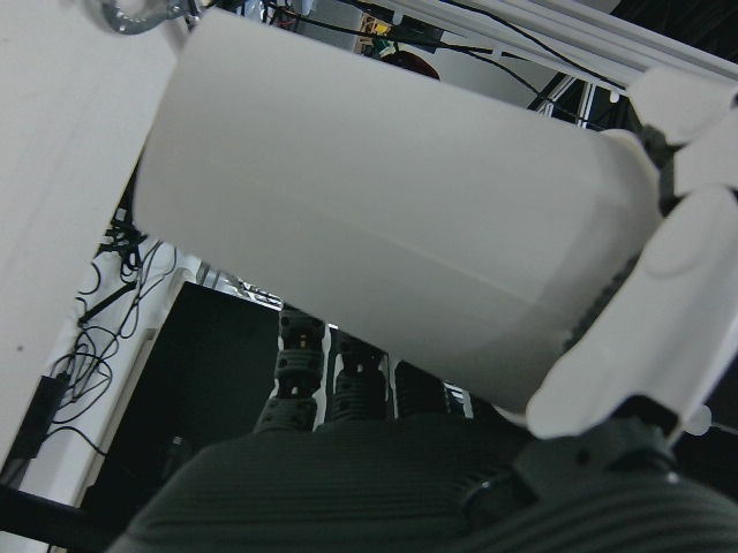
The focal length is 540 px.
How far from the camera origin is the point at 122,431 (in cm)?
60.3

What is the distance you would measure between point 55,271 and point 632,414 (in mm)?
432

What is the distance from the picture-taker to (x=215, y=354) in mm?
628

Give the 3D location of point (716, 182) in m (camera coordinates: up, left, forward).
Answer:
(0.015, -0.052, 0.079)

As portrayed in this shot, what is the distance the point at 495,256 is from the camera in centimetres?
9.9

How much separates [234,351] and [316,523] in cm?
56.9

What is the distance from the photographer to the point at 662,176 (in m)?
0.09

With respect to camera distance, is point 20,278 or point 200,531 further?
point 20,278

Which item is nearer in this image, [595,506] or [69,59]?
[595,506]

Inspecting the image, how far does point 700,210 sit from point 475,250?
3.6 centimetres

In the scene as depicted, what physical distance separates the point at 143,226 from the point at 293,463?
67 mm

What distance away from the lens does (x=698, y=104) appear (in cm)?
9.4

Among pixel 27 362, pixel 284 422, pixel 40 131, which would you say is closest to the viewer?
pixel 284 422

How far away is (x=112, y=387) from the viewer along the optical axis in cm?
80.5

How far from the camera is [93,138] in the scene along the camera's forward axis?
0.40m

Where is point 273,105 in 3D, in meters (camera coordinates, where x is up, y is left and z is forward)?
(0.035, 0.019, 0.106)

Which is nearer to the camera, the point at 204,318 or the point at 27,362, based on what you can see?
the point at 27,362

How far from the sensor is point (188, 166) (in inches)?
4.41

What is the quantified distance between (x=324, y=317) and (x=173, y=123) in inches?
2.03

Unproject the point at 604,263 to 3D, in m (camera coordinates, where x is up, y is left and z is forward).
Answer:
(0.003, -0.043, 0.097)

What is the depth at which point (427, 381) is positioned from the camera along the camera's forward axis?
0.503 feet

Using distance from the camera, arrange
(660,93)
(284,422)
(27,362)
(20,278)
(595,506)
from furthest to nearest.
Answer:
1. (27,362)
2. (20,278)
3. (284,422)
4. (660,93)
5. (595,506)

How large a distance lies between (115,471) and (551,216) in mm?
631
